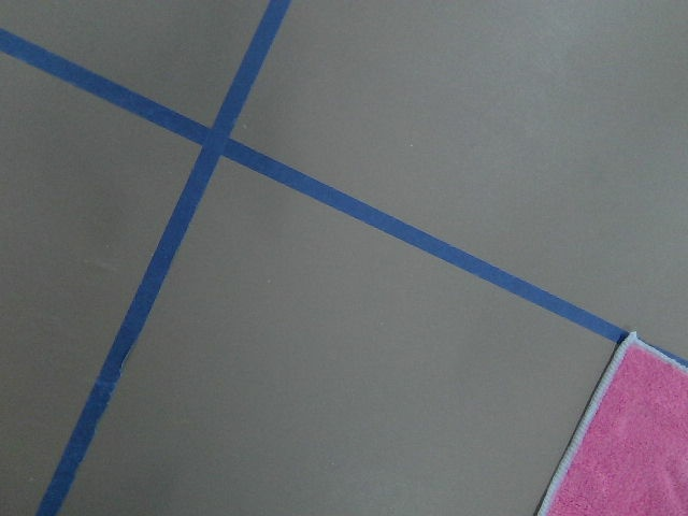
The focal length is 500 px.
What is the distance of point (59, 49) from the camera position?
246mm

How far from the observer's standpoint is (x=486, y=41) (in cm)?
30.0

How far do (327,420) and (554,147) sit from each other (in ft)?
0.718

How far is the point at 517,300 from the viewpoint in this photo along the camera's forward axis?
1.031 feet

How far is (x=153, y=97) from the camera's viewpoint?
0.257 metres

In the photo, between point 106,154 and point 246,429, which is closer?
point 106,154

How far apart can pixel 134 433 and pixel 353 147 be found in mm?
195

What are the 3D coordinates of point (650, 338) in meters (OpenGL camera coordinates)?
(0.210, -0.053, -0.340)

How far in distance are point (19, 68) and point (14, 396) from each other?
6.39 inches

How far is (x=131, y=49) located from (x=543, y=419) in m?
0.325

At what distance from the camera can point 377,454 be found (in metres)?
0.297

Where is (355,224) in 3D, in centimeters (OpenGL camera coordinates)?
(0.6, 2.1, -28.7)

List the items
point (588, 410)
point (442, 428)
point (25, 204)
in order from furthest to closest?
point (588, 410) → point (442, 428) → point (25, 204)

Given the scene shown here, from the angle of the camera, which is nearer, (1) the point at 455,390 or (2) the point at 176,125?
(2) the point at 176,125

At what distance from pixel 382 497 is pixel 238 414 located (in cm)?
10.2

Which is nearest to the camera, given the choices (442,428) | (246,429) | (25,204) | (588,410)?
(25,204)

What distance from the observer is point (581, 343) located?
327 millimetres

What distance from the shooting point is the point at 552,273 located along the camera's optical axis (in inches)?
12.57

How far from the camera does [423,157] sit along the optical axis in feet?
0.966

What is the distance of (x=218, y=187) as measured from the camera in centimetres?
26.7

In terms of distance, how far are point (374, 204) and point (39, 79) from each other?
183 millimetres

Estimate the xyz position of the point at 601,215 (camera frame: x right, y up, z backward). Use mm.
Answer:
(169, 29, -326)

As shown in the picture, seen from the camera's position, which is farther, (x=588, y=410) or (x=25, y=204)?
(x=588, y=410)
